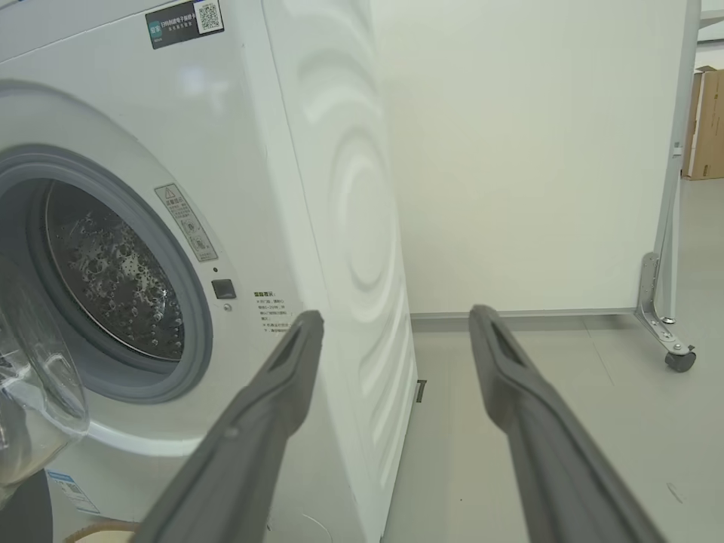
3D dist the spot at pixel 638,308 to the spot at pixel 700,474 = 455 millimetres
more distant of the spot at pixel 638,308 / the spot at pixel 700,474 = the spot at pixel 638,308
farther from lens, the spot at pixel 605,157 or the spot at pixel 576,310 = the spot at pixel 576,310
